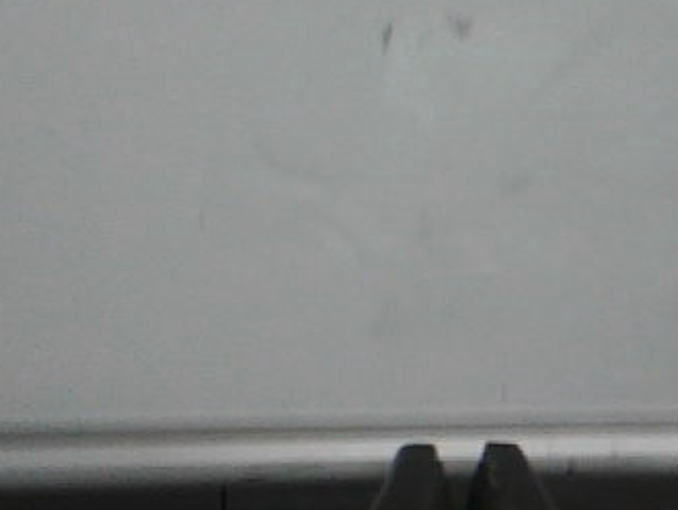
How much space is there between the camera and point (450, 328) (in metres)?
0.274

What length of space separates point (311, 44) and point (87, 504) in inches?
5.77

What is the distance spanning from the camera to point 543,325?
27.5 centimetres

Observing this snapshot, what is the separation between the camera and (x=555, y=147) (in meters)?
0.252

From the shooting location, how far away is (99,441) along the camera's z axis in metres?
0.284

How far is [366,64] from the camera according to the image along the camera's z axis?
241mm

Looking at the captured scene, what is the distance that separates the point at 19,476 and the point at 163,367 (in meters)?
0.047

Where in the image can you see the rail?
[463,447]

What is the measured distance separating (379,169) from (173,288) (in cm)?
6.1

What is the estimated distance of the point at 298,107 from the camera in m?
0.245

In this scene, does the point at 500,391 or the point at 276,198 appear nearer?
the point at 276,198

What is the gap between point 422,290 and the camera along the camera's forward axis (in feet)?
0.881

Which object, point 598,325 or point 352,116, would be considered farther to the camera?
point 598,325

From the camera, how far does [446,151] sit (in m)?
0.251

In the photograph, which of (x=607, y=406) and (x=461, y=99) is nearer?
(x=461, y=99)

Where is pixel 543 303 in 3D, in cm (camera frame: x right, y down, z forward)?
(5.6, 1.3, 27.2)

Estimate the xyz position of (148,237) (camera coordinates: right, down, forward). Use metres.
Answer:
(-0.046, -0.004, 0.258)

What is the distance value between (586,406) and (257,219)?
0.110m
